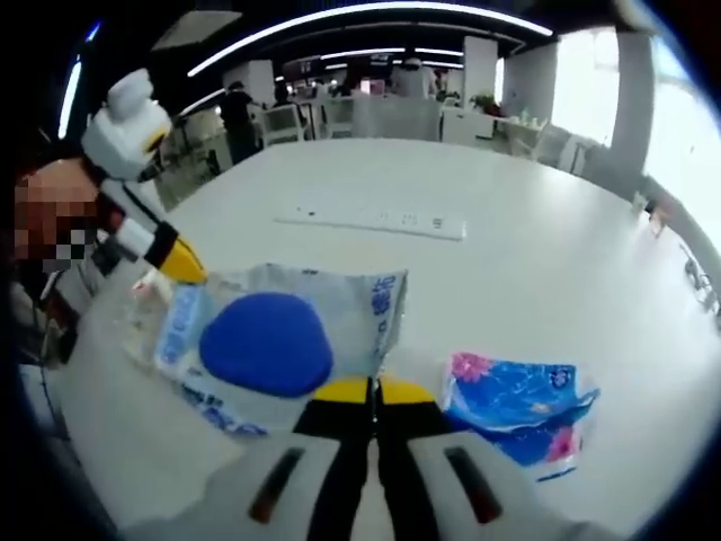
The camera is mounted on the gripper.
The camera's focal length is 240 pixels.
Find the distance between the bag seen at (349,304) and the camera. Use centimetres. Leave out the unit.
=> 14.9
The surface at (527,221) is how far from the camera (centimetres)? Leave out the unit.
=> 34.1
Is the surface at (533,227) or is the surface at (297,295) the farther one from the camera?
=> surface at (533,227)
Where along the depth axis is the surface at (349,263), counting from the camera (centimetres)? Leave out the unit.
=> 28.1
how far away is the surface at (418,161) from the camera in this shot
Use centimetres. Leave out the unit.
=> 55.3
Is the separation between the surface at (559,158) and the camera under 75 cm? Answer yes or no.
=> no
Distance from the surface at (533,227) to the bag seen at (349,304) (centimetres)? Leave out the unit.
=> 35.5
